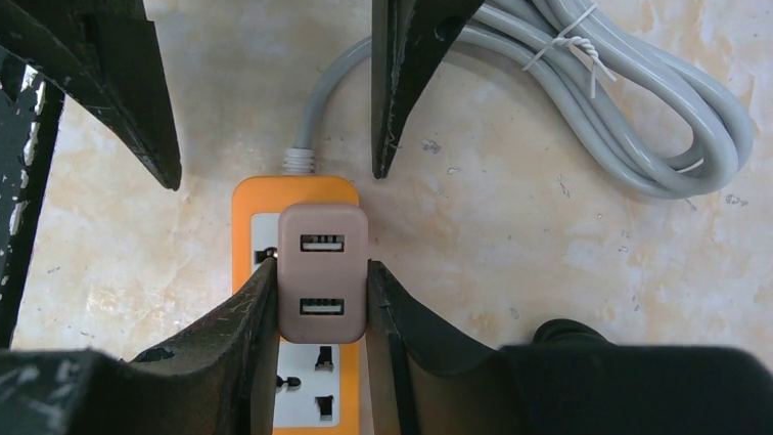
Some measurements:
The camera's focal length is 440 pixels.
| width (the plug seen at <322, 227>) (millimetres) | 25 |
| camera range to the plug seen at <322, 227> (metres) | 0.124 |
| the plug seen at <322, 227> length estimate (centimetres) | 3.9 |
